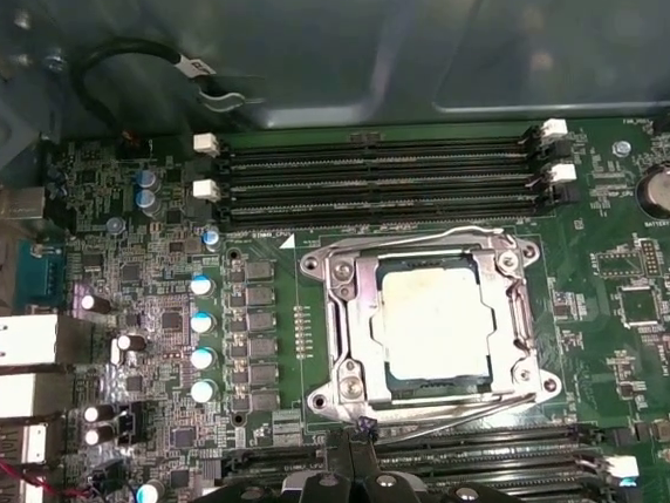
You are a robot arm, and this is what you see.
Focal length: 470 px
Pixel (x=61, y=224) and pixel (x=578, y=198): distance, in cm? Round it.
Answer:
21 cm.
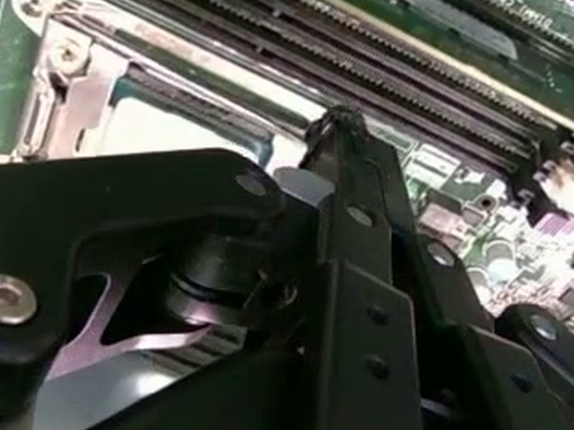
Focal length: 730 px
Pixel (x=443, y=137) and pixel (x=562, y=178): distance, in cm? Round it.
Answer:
3 cm.
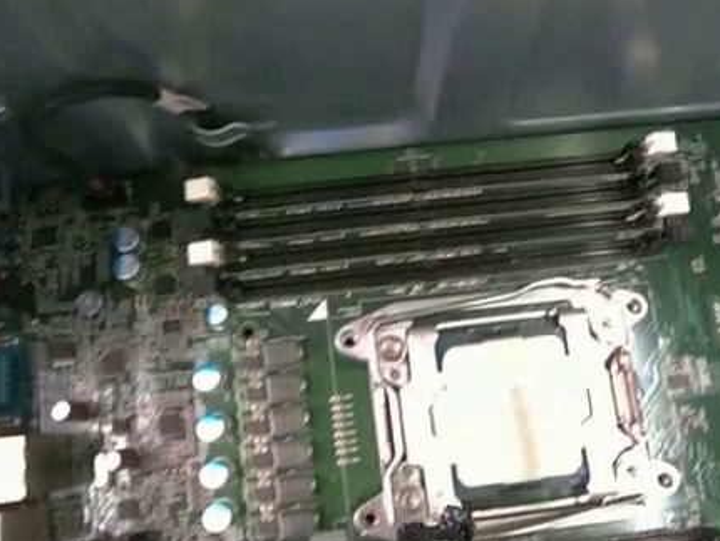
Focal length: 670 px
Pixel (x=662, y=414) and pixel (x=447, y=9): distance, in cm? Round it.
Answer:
14 cm.
